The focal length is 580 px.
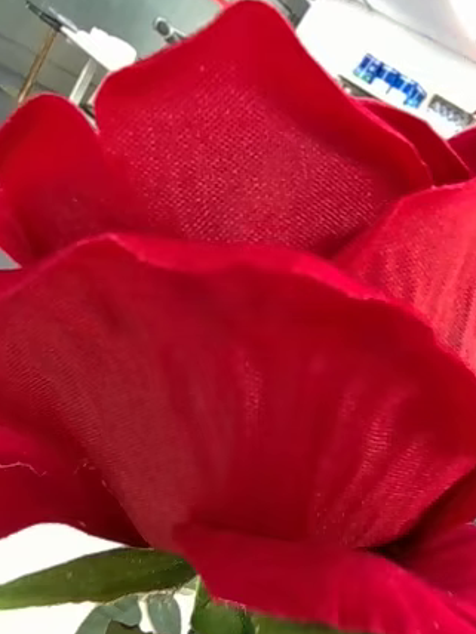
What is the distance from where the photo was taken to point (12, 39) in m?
4.68

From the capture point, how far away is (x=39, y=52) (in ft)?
15.61

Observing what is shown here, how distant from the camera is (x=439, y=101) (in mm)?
5424

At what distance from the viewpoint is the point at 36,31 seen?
472.5 centimetres

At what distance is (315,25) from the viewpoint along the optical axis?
19.285 feet

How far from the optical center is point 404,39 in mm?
5533

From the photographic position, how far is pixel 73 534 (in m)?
0.55

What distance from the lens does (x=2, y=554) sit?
1.607 feet
